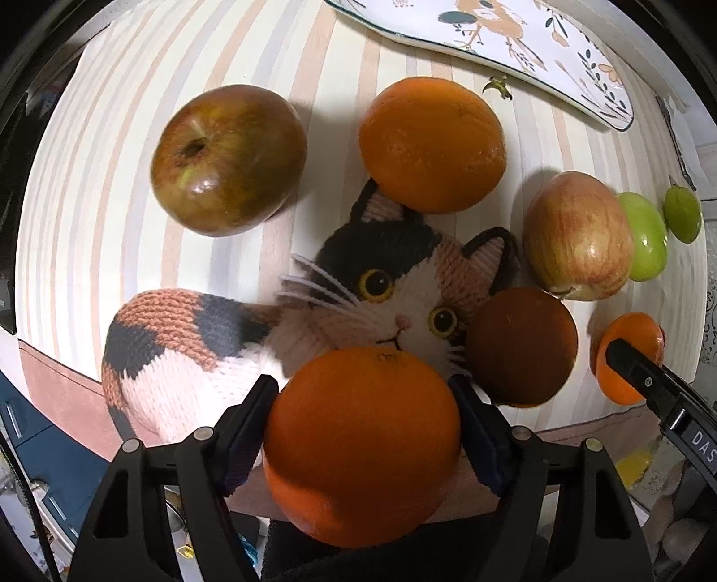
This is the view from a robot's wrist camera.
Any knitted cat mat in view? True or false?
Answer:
True
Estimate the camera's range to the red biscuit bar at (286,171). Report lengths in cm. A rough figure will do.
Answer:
Red biscuit bar not visible
